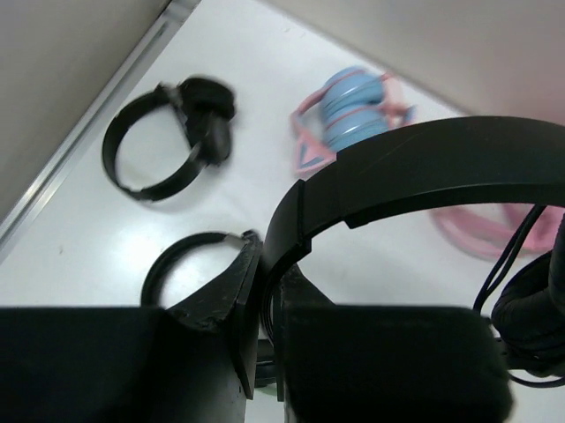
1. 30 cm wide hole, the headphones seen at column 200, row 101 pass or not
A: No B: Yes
B
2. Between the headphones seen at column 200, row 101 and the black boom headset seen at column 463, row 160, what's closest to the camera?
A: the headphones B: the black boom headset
B
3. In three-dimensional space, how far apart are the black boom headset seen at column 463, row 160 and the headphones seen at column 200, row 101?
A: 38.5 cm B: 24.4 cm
A
